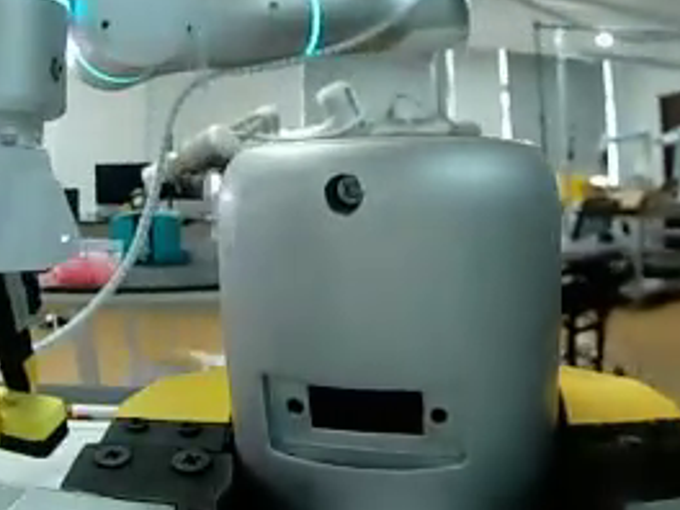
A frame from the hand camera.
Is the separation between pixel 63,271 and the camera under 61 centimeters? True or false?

false

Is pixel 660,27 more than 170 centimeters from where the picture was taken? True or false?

true

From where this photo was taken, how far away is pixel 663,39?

402 centimeters

